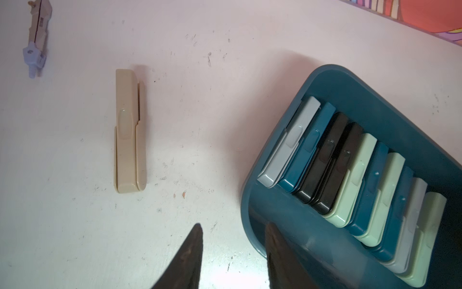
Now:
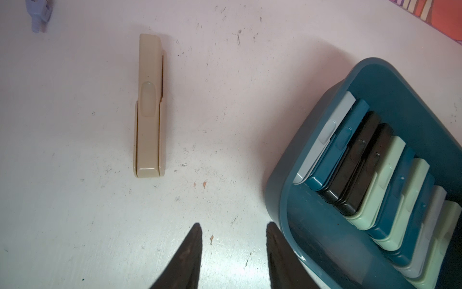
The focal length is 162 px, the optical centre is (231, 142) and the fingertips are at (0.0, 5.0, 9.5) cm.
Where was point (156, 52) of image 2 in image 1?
[130, 83]
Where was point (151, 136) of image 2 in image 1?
[128, 155]
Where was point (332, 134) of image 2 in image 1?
[300, 138]
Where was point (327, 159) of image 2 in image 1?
[297, 161]
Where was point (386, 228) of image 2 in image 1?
[363, 224]
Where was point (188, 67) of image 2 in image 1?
[163, 91]
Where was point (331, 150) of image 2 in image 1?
[300, 153]
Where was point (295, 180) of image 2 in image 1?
[266, 183]
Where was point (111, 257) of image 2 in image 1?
[101, 267]
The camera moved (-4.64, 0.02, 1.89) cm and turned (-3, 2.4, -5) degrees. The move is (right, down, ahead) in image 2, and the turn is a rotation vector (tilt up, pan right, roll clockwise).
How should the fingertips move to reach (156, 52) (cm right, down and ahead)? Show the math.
In image 1: (130, 83)
Lens distortion: small
Corrected for the turn = (130, 83) rotated by (3, -2.4, 5) degrees = (124, 62)
Shift in x = 124 - 156 = -32 px
Pixels from centre = 124 - 231 = -107 px
Depth = (focal length * move right - pixels from centre * move ahead) / shift = (162 * (-4.64) - (-107) * 1.89) / (-32) = (-751.68 - (-202.23)) / (-32) = -549.45 / (-32) = 17.2 cm
Right of the camera ~ -7.9 cm
Down from the camera ~ -8.9 cm
Offset = (right, down, depth) - fingertips = (-7.9, -8.9, 17.2) - (0.0, 5.0, 9.5) = (-7.9, -13.9, 7.7) cm
Would closing now pinch that exact spot? no
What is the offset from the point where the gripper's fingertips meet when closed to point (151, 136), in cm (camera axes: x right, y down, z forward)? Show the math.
In image 1: (128, 155)
Lens distortion: small
Corrected for the turn = (128, 155) rotated by (3, -2.4, 5) degrees = (118, 137)
Shift in x = 118 - 151 = -33 px
Pixels from centre = 118 - 231 = -113 px
Depth = (focal length * move right - pixels from centre * move ahead) / shift = (162 * (-4.64) - (-113) * 1.89) / (-33) = (-751.68 - (-213.57)) / (-33) = -538.11 / (-33) = 16.3 cm
Right of the camera = (x - centre x) * depth / focal length = (151 - 231) * 16.3 / 162 = -8.0 cm
Down from the camera = (y - centre y) * depth / focal length = (136 - 142) * 16.3 / 162 = -0.6 cm
Offset = (right, down, depth) - fingertips = (-8.0, -0.6, 16.3) - (0.0, 5.0, 9.5) = (-8.0, -5.6, 6.8) cm
Would closing now pinch that exact spot? no
